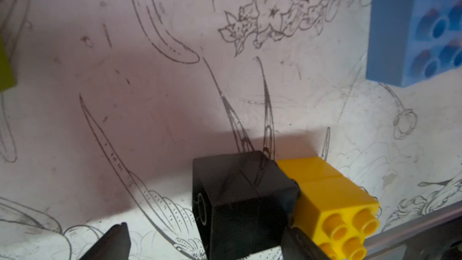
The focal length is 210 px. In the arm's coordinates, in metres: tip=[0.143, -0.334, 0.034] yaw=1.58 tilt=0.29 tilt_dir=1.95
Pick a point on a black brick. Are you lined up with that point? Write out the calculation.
Black brick: at (237, 208)
Where the gripper would land: (207, 238)
Offset right in the picture ≈ 0.009 m
Offset up in the picture ≈ 0.021 m
Picture right, in the arm's axes = (cos(yaw), sin(yaw)) = (cos(1.58), sin(1.58)) = (-0.009, 1.000)
Picture up, in the arm's axes = (-sin(yaw), cos(yaw)) = (-1.000, -0.009)
Move = offset right × picture right + offset up × picture up = 0.009 × (-0.009, 1.000) + 0.021 × (-1.000, -0.009) = (-0.021, 0.009) m
Goal = tip + move = (0.143, -0.334) + (-0.021, 0.009) = (0.122, -0.325) m
Length of the move = √((-0.021)² + 0.009²) = 0.023 m
Lined up (within 0.02 m)? 0.023 ≥ 0.02, so no
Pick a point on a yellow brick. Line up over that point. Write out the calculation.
Yellow brick: at (334, 205)
Where the gripper would land: (207, 238)
Offset right in the picture ≈ 0.053 m
Offset up in the picture ≈ 0.016 m
Picture right, in the arm's axes = (cos(yaw), sin(yaw)) = (cos(1.58), sin(1.58)) = (-0.009, 1.000)
Picture up, in the arm's axes = (-sin(yaw), cos(yaw)) = (-1.000, -0.009)
Move = offset right × picture right + offset up × picture up = 0.053 × (-0.009, 1.000) + 0.016 × (-1.000, -0.009) = (-0.016, 0.053) m
Goal = tip + move = (0.143, -0.334) + (-0.016, 0.053) = (0.127, -0.281) m
Length of the move = √((-0.016)² + 0.053²) = 0.055 m
Already lined up (within 0.02 m)? 0.055 ≥ 0.02, so no
